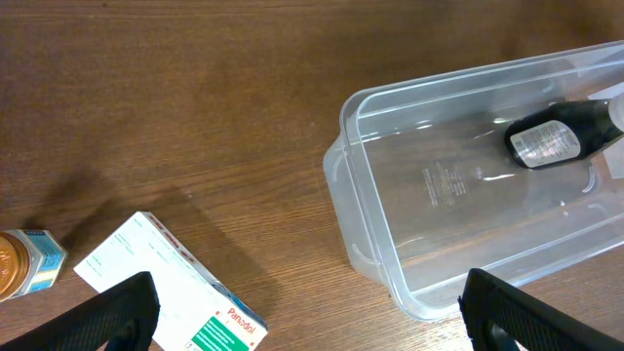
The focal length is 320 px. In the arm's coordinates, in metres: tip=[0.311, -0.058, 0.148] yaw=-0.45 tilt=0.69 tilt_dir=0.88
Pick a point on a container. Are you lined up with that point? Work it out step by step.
Container: at (33, 256)
Spot straight below the gripper: (271, 260)
Offset right in the picture ≈ -0.142 m
Offset up in the picture ≈ 0.004 m
Picture right, in the arm's axes = (cos(yaw), sin(yaw)) = (cos(-0.45), sin(-0.45)) = (0.900, -0.435)
Picture up, in the arm's axes = (-sin(yaw), cos(yaw)) = (0.435, 0.900)
Move = offset right × picture right + offset up × picture up = -0.142 × (0.900, -0.435) + 0.004 × (0.435, 0.900) = (-0.126, 0.065) m
Target = tip + move = (0.311, -0.058) + (-0.126, 0.065) = (0.185, 0.007) m
Length of the move = √((-0.126)² + 0.065²) = 0.142 m
Lined up (within 0.02 m)? 0.142 ≥ 0.02, so no
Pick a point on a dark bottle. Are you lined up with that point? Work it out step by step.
Dark bottle: at (558, 136)
Spot straight below the gripper: (271, 260)
Offset right in the picture ≈ 0.224 m
Offset up in the picture ≈ 0.100 m
Picture right, in the arm's axes = (cos(yaw), sin(yaw)) = (cos(-0.45), sin(-0.45)) = (0.900, -0.435)
Picture up, in the arm's axes = (-sin(yaw), cos(yaw)) = (0.435, 0.900)
Move = offset right × picture right + offset up × picture up = 0.224 × (0.900, -0.435) + 0.100 × (0.435, 0.900) = (0.245, -0.007) m
Target = tip + move = (0.311, -0.058) + (0.245, -0.007) = (0.556, -0.065) m
Length of the move = √(0.245² + (-0.007)²) = 0.245 m
Lined up (within 0.02 m)? 0.245 ≥ 0.02, so no
